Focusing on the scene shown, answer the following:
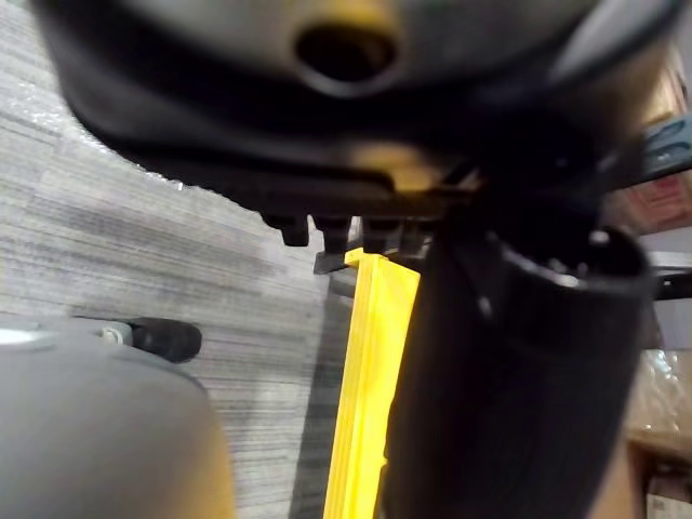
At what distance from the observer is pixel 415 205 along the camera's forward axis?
0.069 metres

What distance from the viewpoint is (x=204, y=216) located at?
61.3cm

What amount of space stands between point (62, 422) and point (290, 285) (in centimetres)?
56.6

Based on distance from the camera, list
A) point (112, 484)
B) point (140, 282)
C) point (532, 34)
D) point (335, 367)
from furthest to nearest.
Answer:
point (335, 367) → point (140, 282) → point (112, 484) → point (532, 34)

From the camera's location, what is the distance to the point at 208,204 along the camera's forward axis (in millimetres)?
619

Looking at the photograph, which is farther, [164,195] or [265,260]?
[265,260]

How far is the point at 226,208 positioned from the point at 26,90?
336 mm

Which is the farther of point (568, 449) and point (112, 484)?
point (112, 484)

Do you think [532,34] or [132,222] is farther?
[132,222]

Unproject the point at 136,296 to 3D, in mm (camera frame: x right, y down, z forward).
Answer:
(-372, 27, 537)

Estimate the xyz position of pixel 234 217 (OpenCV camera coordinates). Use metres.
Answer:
(-0.253, -0.124, 0.645)

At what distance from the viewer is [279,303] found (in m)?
0.679

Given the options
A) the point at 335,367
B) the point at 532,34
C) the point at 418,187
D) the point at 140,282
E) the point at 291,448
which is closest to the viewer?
the point at 532,34

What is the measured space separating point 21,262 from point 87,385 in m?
0.465

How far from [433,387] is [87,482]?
13.7cm

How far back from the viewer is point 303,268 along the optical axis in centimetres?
72.3

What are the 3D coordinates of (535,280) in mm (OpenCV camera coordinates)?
(29, 0, 53)

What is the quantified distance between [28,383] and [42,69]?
63.4 centimetres

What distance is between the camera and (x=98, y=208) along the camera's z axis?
0.523 meters

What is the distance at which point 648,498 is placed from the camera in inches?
14.58

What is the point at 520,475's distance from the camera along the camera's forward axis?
60mm

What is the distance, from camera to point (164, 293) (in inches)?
22.04

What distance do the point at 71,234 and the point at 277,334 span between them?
0.372 meters
